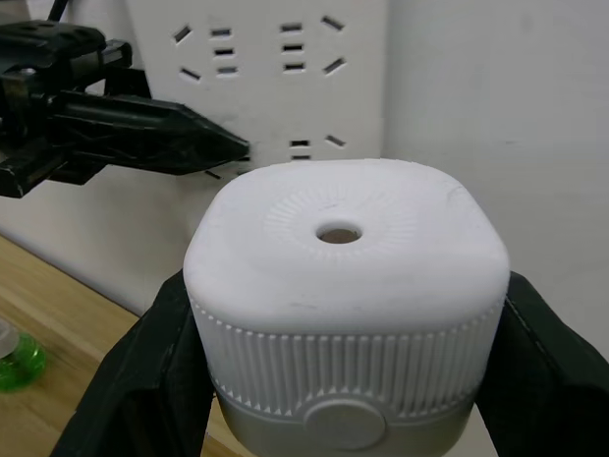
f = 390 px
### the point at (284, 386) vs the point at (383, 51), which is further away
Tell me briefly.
Farther: the point at (383, 51)

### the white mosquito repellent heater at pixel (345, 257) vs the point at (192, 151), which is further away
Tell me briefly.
Farther: the point at (192, 151)

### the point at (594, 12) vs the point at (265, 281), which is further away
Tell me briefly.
Farther: the point at (594, 12)

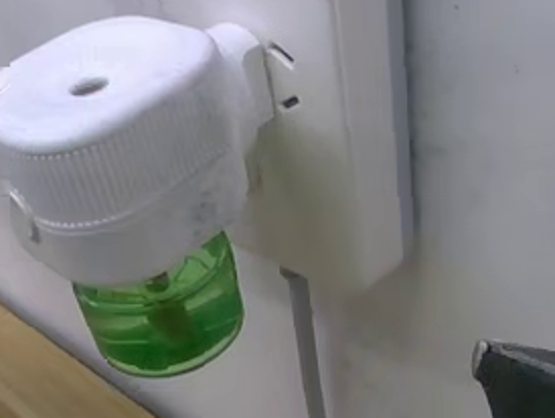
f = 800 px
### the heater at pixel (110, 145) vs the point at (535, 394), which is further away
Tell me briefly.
Farther: the heater at pixel (110, 145)

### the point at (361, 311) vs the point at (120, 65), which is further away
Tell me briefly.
Farther: the point at (361, 311)

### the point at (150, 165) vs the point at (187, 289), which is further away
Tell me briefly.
Farther: the point at (187, 289)

